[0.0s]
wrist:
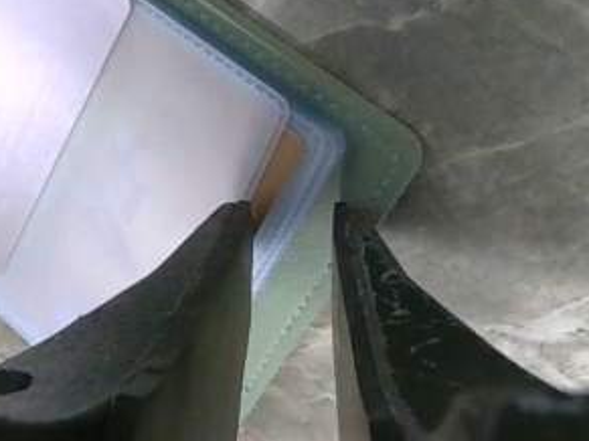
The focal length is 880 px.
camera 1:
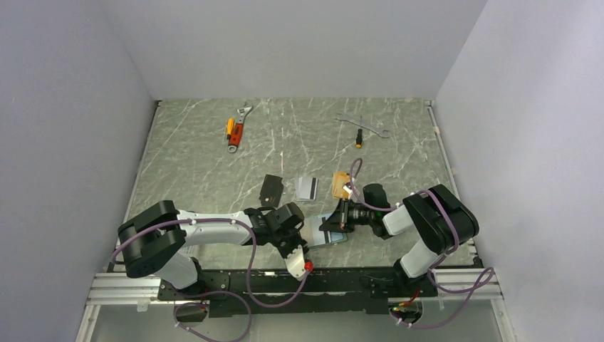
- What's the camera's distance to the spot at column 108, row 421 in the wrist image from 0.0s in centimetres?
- 6.4 centimetres
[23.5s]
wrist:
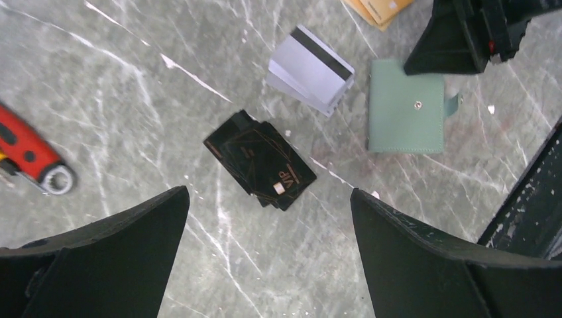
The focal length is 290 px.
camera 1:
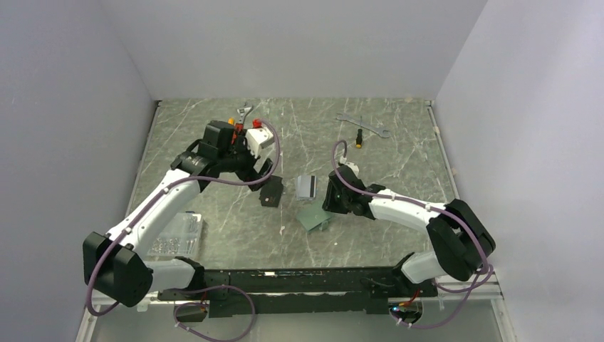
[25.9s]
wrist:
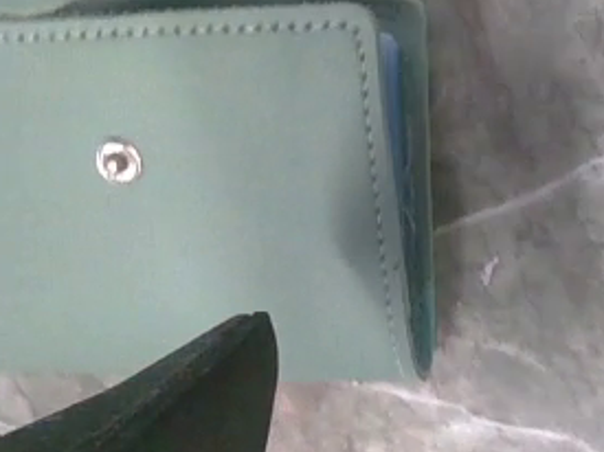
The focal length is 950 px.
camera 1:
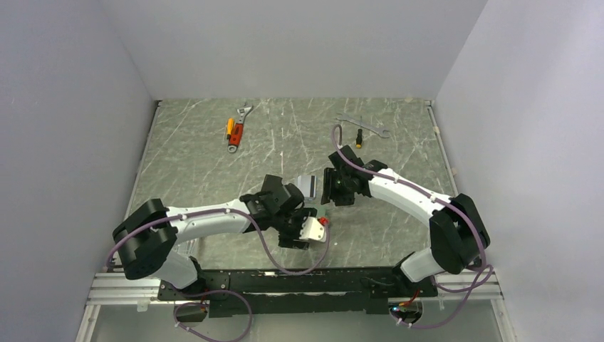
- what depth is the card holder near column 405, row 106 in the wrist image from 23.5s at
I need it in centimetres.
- 31.8 centimetres
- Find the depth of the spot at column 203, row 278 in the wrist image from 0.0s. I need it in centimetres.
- 10.8 centimetres
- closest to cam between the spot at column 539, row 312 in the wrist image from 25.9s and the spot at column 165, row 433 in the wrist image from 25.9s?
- the spot at column 165, row 433 in the wrist image from 25.9s
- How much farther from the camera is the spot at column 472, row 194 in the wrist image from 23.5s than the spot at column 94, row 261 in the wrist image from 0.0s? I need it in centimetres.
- 15.3 centimetres
